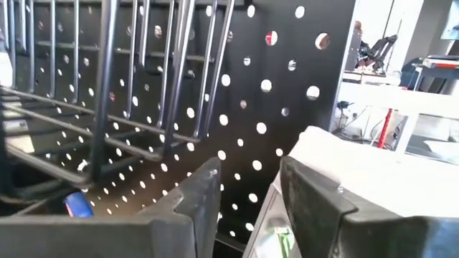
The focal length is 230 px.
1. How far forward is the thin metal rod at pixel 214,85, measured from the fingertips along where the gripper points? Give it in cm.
4.9 centimetres along the approach axis.
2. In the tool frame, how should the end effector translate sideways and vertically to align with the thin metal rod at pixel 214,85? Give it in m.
It's 0.020 metres to the left and 0.030 metres up in the gripper's frame.
